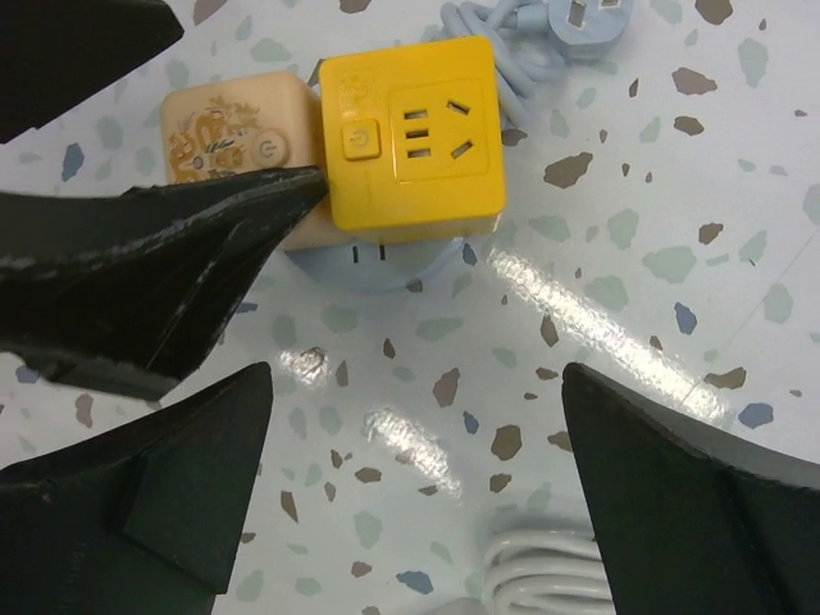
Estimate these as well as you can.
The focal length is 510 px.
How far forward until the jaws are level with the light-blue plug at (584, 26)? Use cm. About 17.9 cm.
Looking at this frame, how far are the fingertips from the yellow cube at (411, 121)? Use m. It measures 0.083 m.
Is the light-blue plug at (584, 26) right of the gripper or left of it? Going by the photo, right.
